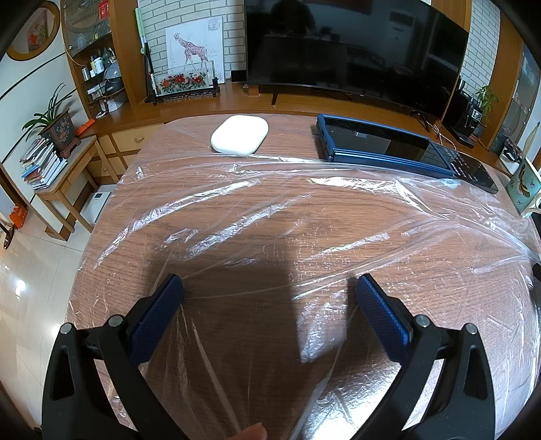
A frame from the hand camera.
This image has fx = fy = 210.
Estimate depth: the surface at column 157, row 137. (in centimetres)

Approximately 20.3 cm.

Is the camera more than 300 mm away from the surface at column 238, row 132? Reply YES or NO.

NO

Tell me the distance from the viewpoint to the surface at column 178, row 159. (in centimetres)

17.6 cm or so.

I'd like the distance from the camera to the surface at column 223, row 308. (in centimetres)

It's roughly 10.5 cm from the lens.

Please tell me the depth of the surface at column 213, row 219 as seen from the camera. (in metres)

Depth: 0.139 m.

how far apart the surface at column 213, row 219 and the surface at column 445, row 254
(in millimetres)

~184 mm

